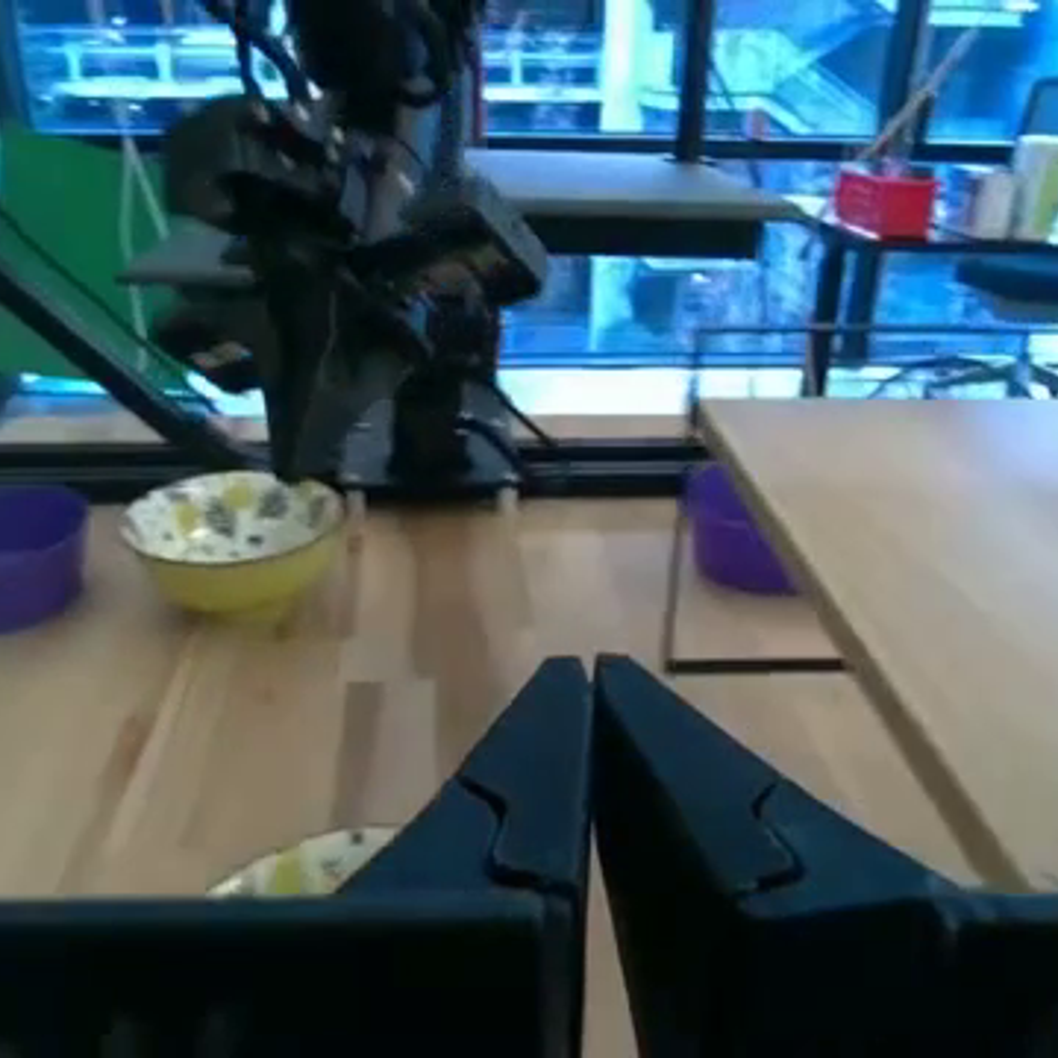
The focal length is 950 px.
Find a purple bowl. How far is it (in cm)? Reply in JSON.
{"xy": [7, 524], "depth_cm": 58.6}
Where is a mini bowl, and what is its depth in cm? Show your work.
Position in the image: (236, 533)
Edges: (125, 522), (330, 561)
Size in pixels = √((330 - 125)² + (561 - 522)²) = 209 px
True size ≈ 12.0 cm
Distance = focal length · true size / size in pixels = 950 · 12.0 / 209 = 54.5 cm
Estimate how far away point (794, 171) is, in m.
3.376
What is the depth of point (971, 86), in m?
3.266
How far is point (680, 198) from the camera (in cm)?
113.7
